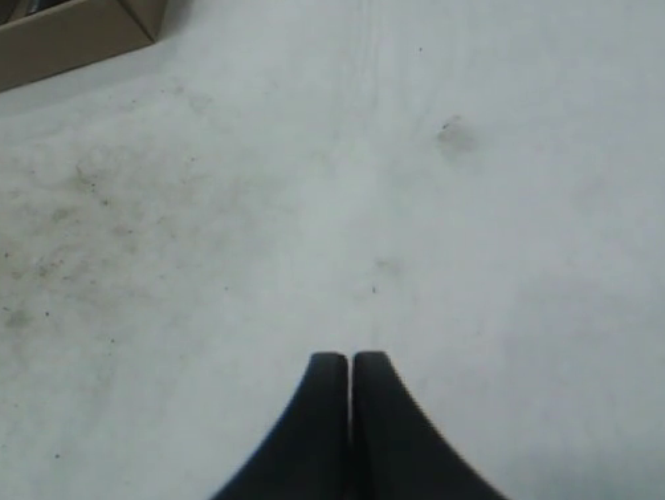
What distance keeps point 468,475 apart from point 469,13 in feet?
0.844

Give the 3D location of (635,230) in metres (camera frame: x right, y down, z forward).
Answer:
(0.097, -0.006, 0.208)

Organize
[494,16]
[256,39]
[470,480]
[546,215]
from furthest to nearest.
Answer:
[256,39] → [494,16] → [546,215] → [470,480]

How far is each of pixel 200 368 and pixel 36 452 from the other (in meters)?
0.069

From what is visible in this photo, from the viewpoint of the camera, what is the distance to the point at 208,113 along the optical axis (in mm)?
324

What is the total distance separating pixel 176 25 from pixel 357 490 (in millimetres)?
336

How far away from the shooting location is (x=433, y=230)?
9.31 inches

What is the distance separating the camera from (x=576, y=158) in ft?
0.755

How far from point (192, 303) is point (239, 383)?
0.045m

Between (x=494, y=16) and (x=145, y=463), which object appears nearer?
(x=145, y=463)

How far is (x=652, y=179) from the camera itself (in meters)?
0.215

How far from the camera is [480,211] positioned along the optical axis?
9.18 inches

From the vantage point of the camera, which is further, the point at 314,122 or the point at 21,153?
the point at 21,153

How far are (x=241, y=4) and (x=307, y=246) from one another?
0.183 metres

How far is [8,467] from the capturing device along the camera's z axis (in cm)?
25.0

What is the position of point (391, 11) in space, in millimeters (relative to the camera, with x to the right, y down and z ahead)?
(29, -117, 315)

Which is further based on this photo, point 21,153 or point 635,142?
point 21,153

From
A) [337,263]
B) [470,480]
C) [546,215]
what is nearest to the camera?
[470,480]

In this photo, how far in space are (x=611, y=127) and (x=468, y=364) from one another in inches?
4.04

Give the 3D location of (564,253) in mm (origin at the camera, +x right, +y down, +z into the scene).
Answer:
(76, 1, 212)

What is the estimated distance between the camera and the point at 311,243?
25.4 centimetres

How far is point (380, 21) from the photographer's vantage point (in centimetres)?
31.3

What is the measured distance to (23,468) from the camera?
24.7 cm
